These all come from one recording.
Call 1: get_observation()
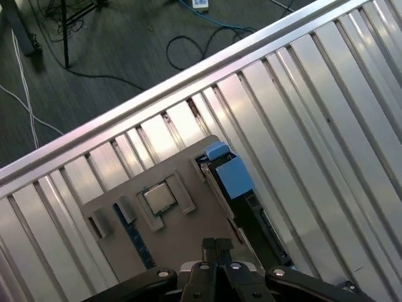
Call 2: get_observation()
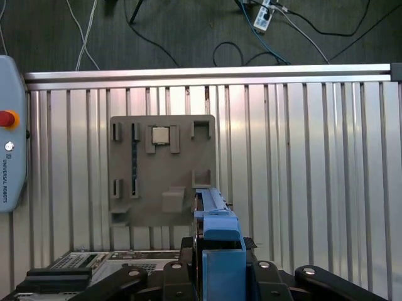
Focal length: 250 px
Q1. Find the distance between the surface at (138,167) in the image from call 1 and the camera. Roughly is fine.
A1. The depth is 0.34 metres.

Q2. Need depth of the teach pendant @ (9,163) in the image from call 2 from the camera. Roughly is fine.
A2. The teach pendant @ (9,163) in the image from call 2 sits about 0.46 metres away.

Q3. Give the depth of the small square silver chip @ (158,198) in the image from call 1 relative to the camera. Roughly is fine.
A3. Roughly 0.32 metres.

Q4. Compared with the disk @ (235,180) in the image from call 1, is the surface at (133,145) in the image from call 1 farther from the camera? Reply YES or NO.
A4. YES

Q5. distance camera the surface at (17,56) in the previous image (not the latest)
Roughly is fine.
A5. Roughly 1.17 metres.

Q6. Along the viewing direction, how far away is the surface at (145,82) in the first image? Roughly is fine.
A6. Around 1.18 metres.

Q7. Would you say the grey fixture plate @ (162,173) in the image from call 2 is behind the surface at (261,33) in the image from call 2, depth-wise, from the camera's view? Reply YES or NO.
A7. NO

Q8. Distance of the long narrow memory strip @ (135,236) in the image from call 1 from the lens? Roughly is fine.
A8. I'd say 0.32 metres.

